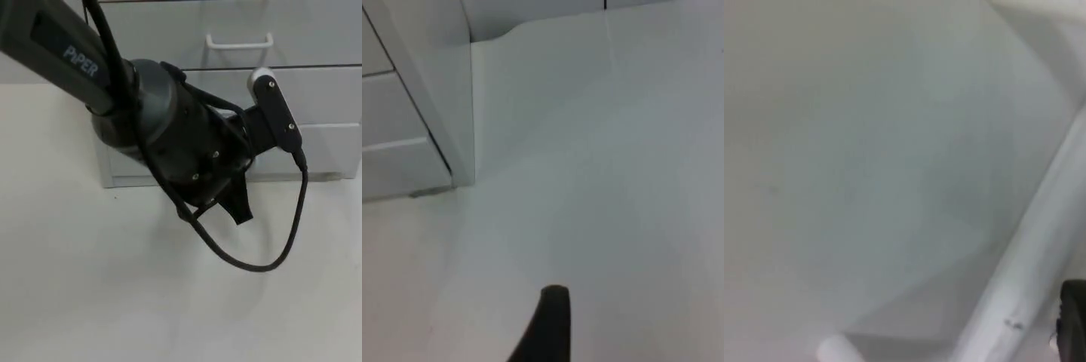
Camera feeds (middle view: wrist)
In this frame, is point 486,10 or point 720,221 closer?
point 720,221

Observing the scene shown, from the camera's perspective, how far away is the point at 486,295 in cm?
43.1

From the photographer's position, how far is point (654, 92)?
0.551 meters

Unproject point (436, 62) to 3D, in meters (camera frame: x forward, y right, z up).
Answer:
(0.424, -0.097, 0.108)

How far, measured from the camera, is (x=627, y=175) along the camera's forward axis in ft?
1.604

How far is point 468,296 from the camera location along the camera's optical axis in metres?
0.432

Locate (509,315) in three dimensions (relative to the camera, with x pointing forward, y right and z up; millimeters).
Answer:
(417, -31, -122)

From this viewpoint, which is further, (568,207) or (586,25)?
(586,25)

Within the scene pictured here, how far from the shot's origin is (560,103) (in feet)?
1.835

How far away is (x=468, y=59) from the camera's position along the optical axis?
1.944 feet

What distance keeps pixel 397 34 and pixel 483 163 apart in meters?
0.210

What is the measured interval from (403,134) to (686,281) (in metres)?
0.288

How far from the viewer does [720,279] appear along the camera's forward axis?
41.3 cm

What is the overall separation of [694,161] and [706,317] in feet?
0.555

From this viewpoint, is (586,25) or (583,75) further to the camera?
(586,25)

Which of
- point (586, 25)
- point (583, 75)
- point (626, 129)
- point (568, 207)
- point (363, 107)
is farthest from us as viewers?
point (586, 25)

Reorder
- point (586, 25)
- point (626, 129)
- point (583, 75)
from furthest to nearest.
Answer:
point (586, 25)
point (583, 75)
point (626, 129)

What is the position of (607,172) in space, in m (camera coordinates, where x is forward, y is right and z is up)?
(0.494, 0.069, 0.009)

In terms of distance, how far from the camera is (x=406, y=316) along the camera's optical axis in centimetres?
42.8

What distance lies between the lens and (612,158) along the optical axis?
0.504m

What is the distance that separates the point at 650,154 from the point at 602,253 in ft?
0.429

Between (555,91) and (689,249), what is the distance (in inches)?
10.04

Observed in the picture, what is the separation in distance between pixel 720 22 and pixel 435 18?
0.373 meters
